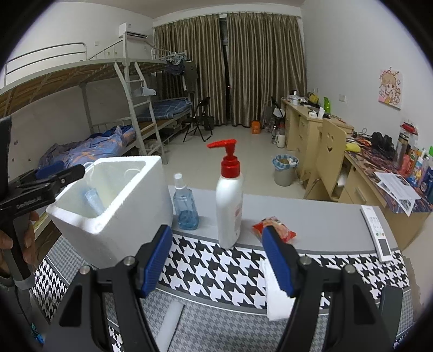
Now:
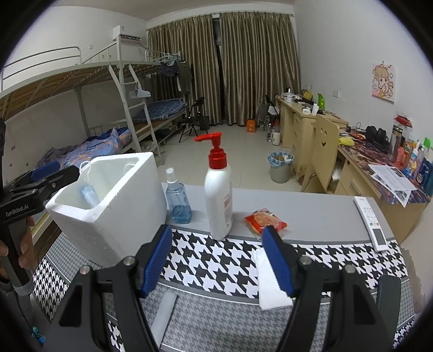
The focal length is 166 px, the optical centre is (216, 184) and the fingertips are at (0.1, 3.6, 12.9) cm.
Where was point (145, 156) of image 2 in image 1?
[152, 160]
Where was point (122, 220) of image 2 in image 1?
[127, 229]
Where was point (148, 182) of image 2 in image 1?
[155, 188]
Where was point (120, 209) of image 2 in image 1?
[126, 217]
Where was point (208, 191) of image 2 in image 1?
[219, 200]
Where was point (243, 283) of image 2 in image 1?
[251, 293]
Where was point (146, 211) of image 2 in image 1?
[152, 218]
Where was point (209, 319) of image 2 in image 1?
[216, 329]
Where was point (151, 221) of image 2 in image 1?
[157, 228]
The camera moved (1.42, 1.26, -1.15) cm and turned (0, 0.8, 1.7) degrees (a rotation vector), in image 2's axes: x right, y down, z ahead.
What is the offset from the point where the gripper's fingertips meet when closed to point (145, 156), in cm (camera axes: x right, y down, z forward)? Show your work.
Same point in image 1: (152, 160)
Lens distortion: small
Corrected for the turn = (152, 160) rotated by (0, -0.8, -1.7) degrees = (149, 162)
Disparity in y = 162 - 156 = 6 px, too small to triangulate
Estimated depth ~ 27.4 cm
Right of the camera ~ -12.7 cm
Down from the camera ~ -5.0 cm
From the fingertips = (right, down, depth) - fingertips = (-12.7, -5.0, 27.4) - (0.1, 3.6, 12.9) = (-12.8, -8.6, 14.5) cm
Between the fingers? no
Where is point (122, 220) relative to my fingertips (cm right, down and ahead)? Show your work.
Same point in image 1: (127, 229)
Lens distortion: too large to triangulate
Estimated depth ~ 19.8 cm
Right of the camera ~ -13.0 cm
Down from the camera ~ 5.0 cm
From the fingertips = (right, down, depth) - fingertips = (-13.0, 5.0, 19.8) - (0.1, 3.6, 12.9) = (-13.1, 1.4, 6.9) cm
Between the fingers? no
